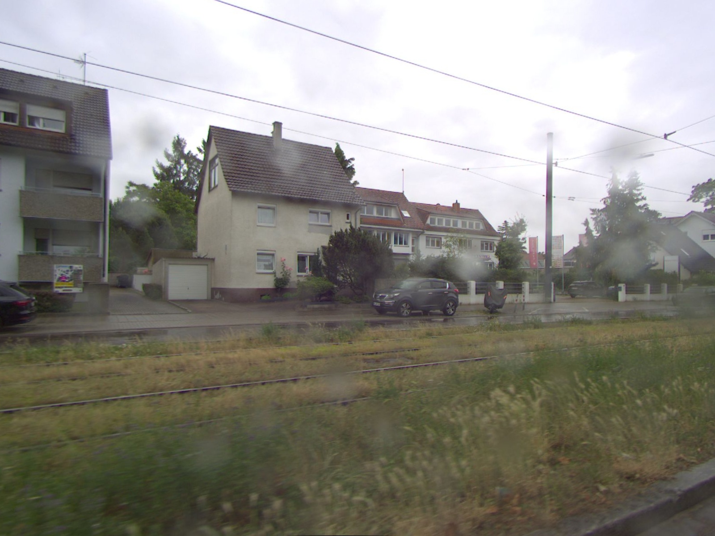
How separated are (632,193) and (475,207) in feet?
91.4

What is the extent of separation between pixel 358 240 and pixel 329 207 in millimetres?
6680

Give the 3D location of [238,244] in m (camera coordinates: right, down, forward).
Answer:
(-6.72, -1.24, 24.62)

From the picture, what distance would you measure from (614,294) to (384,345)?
33721mm

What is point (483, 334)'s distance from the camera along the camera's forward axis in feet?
39.6

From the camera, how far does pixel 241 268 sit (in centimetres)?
2469

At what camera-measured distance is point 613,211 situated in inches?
1486

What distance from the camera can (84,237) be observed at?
21709 mm

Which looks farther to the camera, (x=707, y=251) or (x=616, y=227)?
(x=707, y=251)

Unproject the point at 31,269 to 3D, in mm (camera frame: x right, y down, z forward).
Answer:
(-14415, 74, 18971)

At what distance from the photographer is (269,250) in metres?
25.8

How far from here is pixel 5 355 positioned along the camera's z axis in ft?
25.9

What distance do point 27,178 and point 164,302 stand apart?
27.4 feet

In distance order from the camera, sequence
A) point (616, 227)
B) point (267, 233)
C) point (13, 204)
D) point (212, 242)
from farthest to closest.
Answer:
point (616, 227) > point (212, 242) > point (267, 233) > point (13, 204)

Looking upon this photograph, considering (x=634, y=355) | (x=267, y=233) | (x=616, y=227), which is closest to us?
(x=634, y=355)

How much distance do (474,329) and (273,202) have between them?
645 inches

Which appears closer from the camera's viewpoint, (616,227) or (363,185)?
(616,227)

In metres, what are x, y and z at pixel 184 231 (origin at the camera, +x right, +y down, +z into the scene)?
(-23.42, -4.70, 58.76)

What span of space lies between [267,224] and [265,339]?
1600 centimetres

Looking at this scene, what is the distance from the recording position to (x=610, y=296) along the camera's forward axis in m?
36.9

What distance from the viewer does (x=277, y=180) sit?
26.8 m

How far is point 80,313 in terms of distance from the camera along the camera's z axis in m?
16.0

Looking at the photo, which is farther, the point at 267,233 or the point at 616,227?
the point at 616,227
